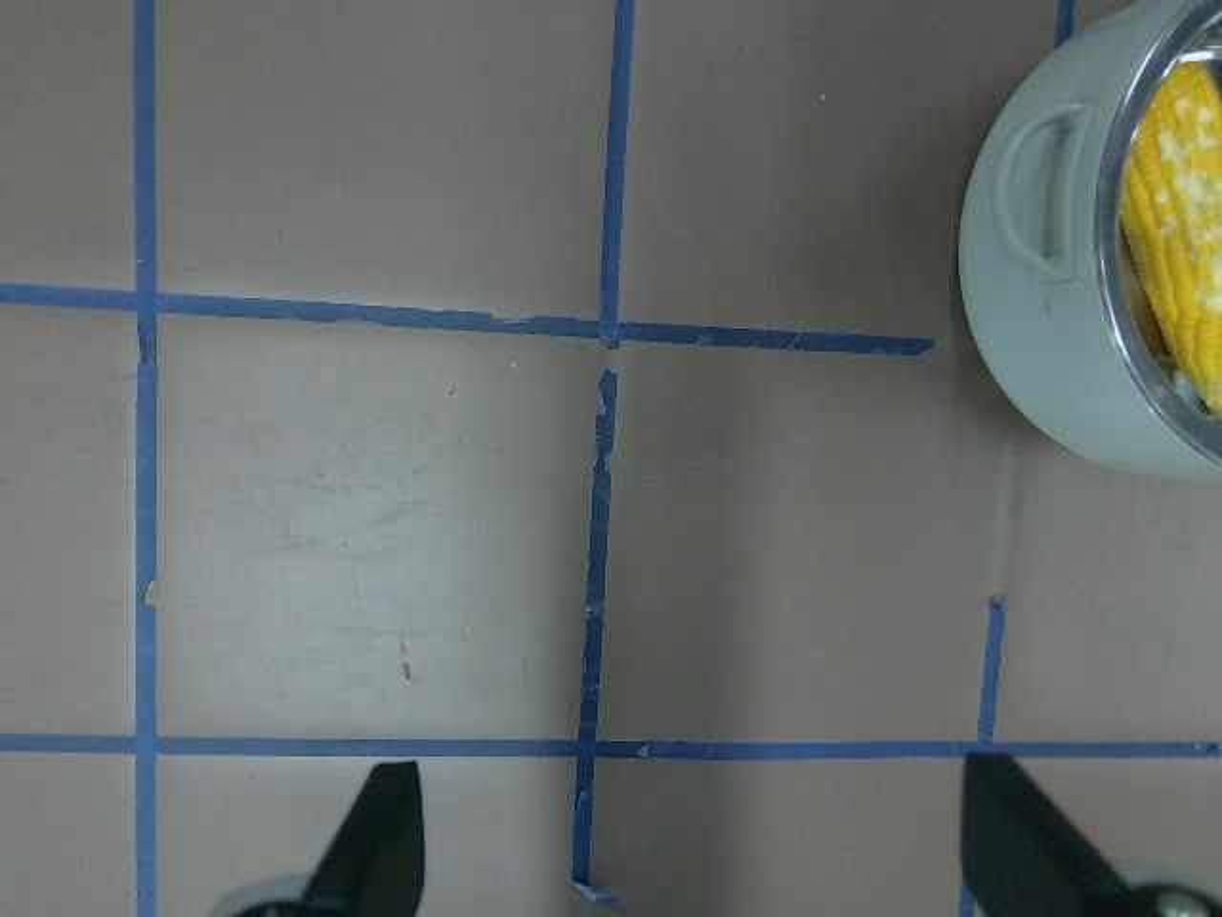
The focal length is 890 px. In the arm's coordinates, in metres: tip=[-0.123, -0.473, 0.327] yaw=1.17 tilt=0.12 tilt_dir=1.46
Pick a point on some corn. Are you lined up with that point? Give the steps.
Corn: at (1173, 176)
Where the gripper would land: (574, 520)
Error right in the image ≈ 0.274 m
Error up in the image ≈ 0.164 m
Image right, in the arm's axes = (cos(yaw), sin(yaw)) = (cos(1.17), sin(1.17)) = (0.390, 0.921)
Image up, in the arm's axes = (-sin(yaw), cos(yaw)) = (-0.921, 0.390)
Move = error right * image right + error up * image up = 0.274 * (0.390, 0.921) + 0.164 * (-0.921, 0.390) = (-0.044, 0.316) m
New position = tip + move = (-0.123, -0.473) + (-0.044, 0.316) = (-0.167, -0.157) m
Length of the move = sqrt((-0.044)^2 + 0.316^2) = 0.319 m
Lined up (within 0.02 m)? 0.319 >= 0.02, so no
